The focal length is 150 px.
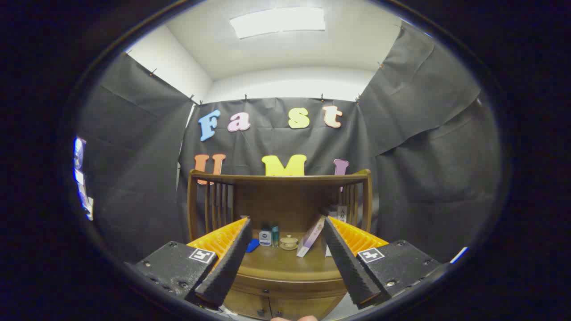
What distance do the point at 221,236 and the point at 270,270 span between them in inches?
17.59

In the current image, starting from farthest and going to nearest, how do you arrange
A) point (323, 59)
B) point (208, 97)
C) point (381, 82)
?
point (208, 97) → point (323, 59) → point (381, 82)

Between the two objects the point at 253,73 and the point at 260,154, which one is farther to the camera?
the point at 253,73

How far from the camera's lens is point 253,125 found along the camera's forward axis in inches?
49.08

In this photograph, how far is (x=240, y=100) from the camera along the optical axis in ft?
4.489

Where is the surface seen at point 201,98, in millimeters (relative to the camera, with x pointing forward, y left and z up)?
(2085, 1642, 1453)

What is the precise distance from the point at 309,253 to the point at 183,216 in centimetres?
109.4

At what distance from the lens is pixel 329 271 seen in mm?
361

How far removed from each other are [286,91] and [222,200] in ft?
6.196

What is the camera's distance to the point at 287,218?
0.672 m

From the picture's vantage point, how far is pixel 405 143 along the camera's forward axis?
0.671 metres

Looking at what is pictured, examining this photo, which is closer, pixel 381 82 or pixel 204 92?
pixel 381 82

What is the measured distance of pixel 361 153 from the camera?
109.6cm

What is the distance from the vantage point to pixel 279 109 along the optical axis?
4.290ft

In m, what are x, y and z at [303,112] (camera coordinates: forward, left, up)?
(1.290, -0.130, 0.590)

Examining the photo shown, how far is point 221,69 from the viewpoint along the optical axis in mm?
2048

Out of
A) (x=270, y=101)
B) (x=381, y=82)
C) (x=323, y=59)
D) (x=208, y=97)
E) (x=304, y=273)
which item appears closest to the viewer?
(x=304, y=273)

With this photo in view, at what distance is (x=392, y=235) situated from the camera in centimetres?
68.3

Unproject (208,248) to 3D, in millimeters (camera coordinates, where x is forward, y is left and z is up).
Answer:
(81, 62, -72)

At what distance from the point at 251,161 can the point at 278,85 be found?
1.598 metres

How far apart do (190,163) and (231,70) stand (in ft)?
7.878

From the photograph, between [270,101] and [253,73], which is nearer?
[270,101]

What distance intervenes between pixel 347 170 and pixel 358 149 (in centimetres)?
23.8
